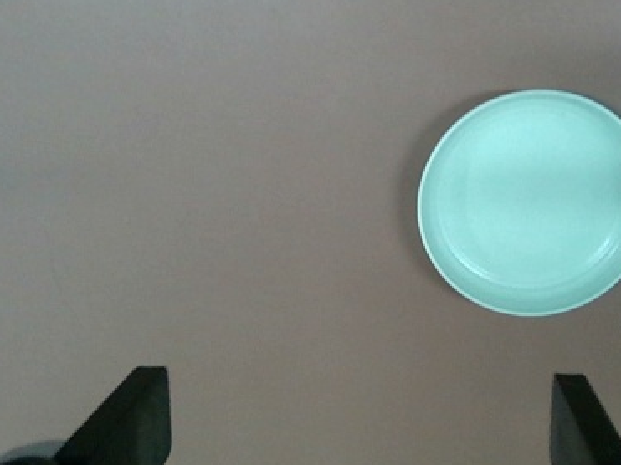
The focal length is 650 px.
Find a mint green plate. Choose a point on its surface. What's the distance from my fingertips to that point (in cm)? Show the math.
Where the fingertips would meet: pixel (362, 404), depth ≈ 16.4 cm
Mint green plate: pixel (538, 186), depth ≈ 56.5 cm
Ahead = object depth - fingertip depth = 56.5 - 16.4 = 40.1 cm
Right of the fingertips ≈ 12.7 cm
Down from the fingertips ≈ -3.9 cm
Total distance = sqrt(ahead^2 + right^2 + down^2) = sqrt(40.1^2 + 12.7^2 + (-3.9)^2) = 42.2 cm
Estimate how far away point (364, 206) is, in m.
0.576
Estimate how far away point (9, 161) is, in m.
0.571
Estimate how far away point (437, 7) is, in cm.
53.4
